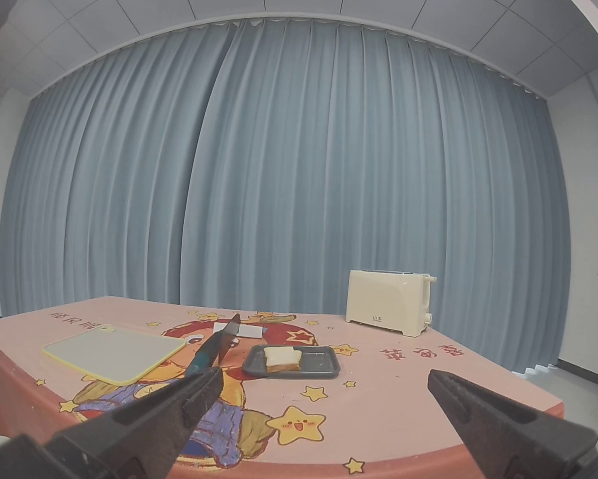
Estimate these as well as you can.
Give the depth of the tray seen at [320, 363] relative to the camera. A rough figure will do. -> approx. 0.3 metres
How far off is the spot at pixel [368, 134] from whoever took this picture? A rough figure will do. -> approx. 1.3 metres
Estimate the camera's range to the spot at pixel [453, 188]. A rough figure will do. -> approx. 1.2 metres
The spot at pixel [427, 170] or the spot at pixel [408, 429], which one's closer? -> the spot at pixel [408, 429]
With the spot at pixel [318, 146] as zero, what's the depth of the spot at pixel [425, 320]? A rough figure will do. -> approx. -0.8 metres
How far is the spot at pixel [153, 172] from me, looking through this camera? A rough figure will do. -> approx. 1.3 metres
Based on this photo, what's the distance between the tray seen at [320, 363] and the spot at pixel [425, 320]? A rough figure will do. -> approx. 0.3 metres
